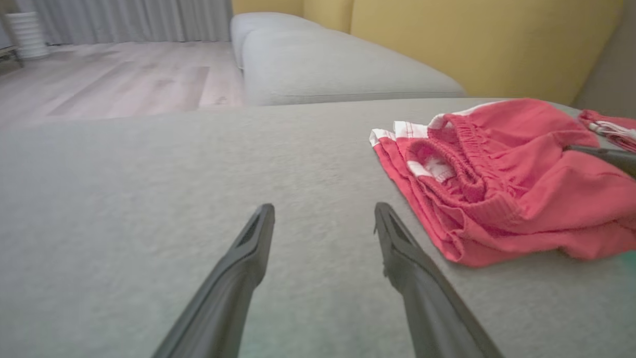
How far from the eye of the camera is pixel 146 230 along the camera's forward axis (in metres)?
0.16

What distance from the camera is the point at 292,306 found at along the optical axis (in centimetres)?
12.7

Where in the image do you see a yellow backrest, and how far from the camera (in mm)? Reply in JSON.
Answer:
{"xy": [484, 39], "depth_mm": 665}

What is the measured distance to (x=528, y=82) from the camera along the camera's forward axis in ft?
2.05

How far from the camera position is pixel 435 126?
0.23 metres

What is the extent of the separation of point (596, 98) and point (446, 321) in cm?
100.1

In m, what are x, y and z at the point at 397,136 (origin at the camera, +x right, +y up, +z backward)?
(0.077, 0.041, -0.244)

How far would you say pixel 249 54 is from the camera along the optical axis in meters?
0.98

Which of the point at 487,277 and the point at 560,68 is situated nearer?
the point at 487,277

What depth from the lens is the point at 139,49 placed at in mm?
2564

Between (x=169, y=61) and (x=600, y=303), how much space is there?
8.845 feet

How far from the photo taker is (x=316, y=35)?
3.415ft

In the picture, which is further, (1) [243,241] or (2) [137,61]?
(2) [137,61]

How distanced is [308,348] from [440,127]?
20.4 centimetres

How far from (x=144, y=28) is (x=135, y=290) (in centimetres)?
373.1

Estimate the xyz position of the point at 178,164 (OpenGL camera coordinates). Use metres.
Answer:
(-0.120, 0.012, -0.220)

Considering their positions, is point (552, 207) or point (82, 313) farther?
point (552, 207)

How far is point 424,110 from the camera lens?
0.36 m
